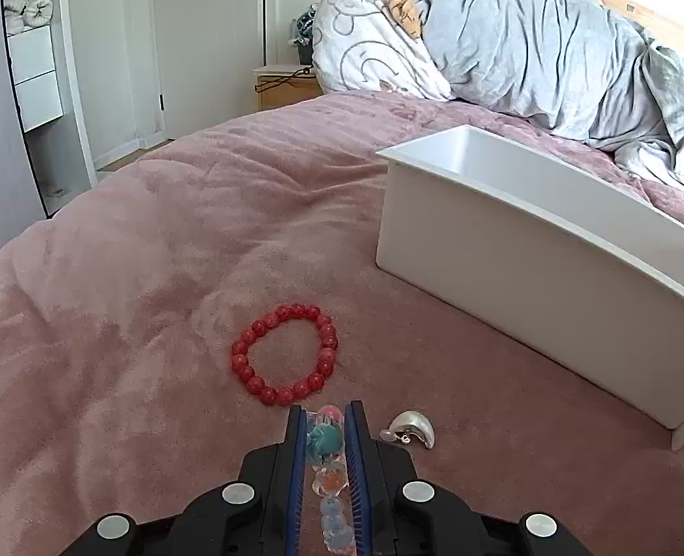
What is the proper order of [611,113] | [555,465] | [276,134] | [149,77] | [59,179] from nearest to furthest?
[555,465]
[276,134]
[611,113]
[59,179]
[149,77]

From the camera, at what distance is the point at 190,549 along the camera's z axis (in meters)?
0.057

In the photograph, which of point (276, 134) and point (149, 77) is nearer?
point (276, 134)

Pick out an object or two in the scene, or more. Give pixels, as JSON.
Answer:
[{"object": "red bracelet", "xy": [285, 353]}]

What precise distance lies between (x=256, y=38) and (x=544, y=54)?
1413 mm

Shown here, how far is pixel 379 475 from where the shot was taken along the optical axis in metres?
0.083

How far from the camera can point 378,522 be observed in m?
0.070

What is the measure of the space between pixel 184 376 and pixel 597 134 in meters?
1.034

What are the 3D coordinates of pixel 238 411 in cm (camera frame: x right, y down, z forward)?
(-5.6, 7.2, 20.6)

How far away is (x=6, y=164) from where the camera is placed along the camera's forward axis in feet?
3.322

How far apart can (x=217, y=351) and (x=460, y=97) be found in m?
0.983

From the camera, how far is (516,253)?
0.238 metres

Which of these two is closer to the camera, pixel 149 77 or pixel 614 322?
pixel 614 322

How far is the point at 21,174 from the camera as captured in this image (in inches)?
42.79

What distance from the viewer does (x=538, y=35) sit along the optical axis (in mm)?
747

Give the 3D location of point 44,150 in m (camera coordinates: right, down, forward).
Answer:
(-1.292, -0.605, 1.361)

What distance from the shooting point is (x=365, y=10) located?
80.3cm

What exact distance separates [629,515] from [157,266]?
1.190 ft
